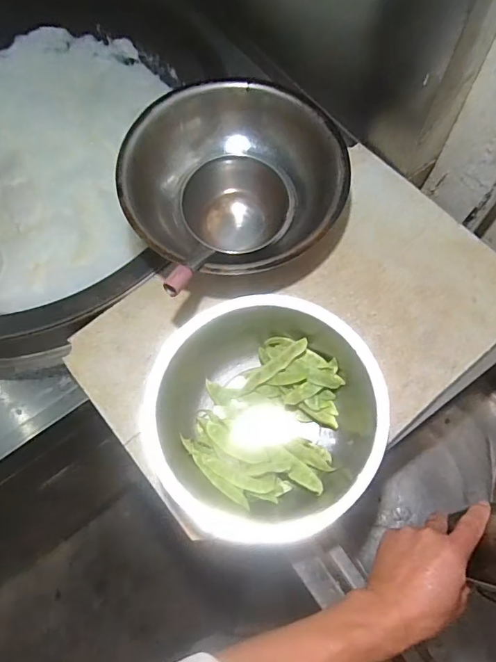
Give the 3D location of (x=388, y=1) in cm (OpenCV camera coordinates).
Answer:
(21.3, -49.9, 70.7)

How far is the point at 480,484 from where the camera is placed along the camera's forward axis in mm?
781

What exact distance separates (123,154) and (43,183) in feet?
0.954

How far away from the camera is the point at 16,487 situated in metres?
1.252

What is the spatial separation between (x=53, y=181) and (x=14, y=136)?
122 mm

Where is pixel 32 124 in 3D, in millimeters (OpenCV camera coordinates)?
(-418, -399, 905)

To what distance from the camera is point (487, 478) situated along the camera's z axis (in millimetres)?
782

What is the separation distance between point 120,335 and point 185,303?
4.14 inches

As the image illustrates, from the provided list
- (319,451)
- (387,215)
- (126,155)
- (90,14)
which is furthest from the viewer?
(90,14)

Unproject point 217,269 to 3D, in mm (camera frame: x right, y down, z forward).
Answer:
(-40, -82, 623)

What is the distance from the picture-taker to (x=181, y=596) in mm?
1190

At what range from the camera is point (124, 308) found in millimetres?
692

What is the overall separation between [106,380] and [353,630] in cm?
43.7

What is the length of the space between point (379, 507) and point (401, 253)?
415 millimetres

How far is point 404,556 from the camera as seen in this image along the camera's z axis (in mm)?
441

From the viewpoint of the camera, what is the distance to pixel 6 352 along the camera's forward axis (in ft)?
2.317

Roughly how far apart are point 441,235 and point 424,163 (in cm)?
14.0

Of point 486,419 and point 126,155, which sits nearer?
point 126,155

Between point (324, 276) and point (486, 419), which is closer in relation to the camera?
point (324, 276)

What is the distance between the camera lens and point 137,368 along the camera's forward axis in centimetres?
66.7

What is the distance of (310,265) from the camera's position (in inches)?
28.17

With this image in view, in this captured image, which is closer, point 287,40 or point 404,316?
point 404,316

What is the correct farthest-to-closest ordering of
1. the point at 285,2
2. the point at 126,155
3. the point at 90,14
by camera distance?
the point at 90,14, the point at 285,2, the point at 126,155
